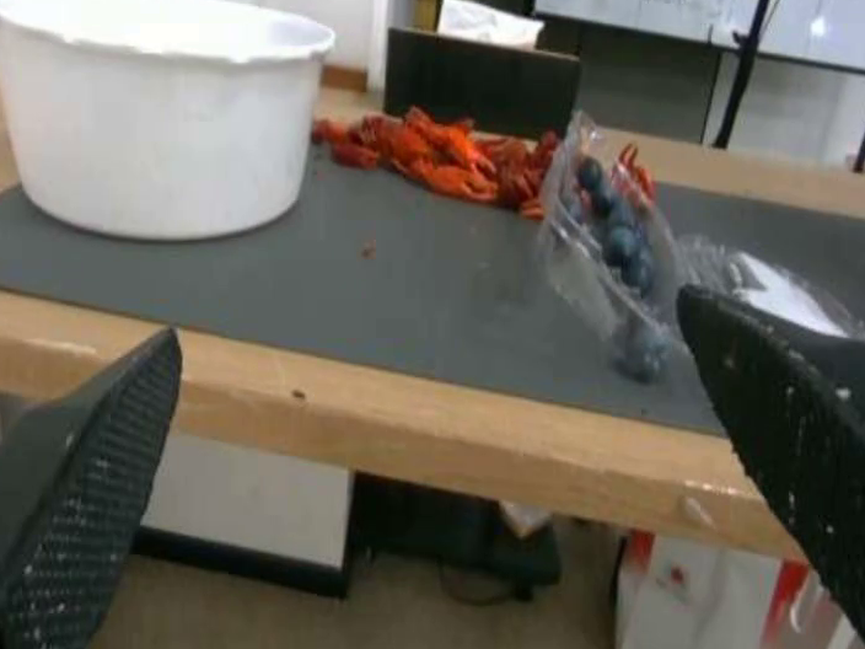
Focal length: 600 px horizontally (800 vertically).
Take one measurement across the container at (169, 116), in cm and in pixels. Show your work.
Real size ≈ 18.5 cm
Edges: (1, 98), (309, 132)
Apparent size = √((309 - 1)² + (132 - 98)²) = 310 px
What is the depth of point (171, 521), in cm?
121.7
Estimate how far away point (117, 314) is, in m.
0.297
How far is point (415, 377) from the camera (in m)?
0.286
